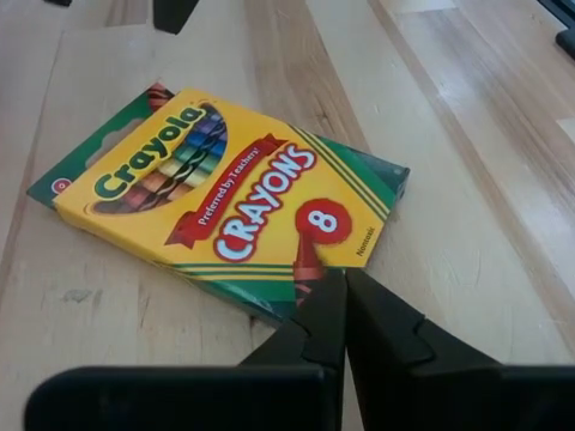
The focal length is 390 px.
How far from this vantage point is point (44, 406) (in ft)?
0.120

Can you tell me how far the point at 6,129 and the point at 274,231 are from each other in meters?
0.115

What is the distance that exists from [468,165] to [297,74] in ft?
0.269

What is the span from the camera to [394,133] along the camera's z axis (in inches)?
5.91

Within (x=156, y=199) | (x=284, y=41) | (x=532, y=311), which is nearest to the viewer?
(x=532, y=311)

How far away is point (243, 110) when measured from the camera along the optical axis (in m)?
0.153

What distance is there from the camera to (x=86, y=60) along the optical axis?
17.8 cm

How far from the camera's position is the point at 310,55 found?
0.178m

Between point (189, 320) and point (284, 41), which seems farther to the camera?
point (284, 41)

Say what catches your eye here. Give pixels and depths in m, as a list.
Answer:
- yellow-and-green crayon box (225,190): 0.130 m

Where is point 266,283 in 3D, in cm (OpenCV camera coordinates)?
(-0.6, 2.0, 11.2)

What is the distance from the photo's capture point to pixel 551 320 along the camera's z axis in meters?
0.105

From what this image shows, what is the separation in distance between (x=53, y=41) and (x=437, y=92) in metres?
0.177

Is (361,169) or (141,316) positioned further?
(361,169)

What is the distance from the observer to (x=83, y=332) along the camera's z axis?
110 millimetres

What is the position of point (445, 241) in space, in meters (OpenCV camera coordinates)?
(0.051, 0.008, 0.123)

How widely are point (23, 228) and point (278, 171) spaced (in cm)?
8.5

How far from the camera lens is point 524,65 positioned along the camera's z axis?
0.173 metres
